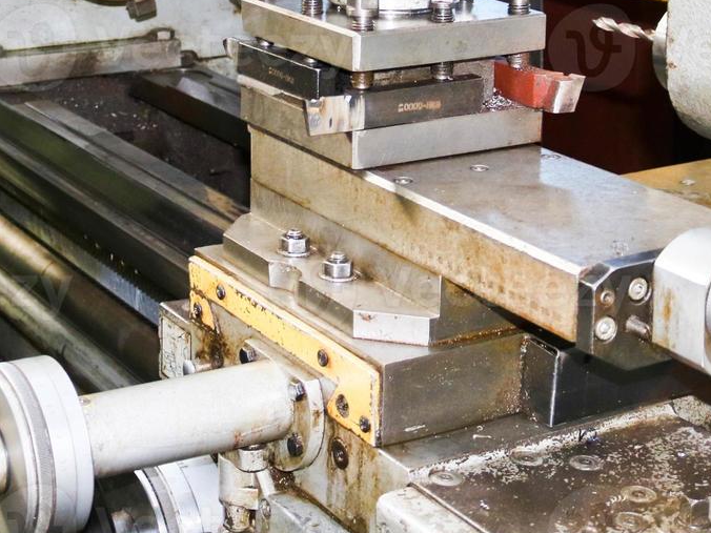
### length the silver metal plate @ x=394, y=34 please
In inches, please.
10.5 inches

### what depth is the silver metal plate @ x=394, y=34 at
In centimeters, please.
206.5 centimeters

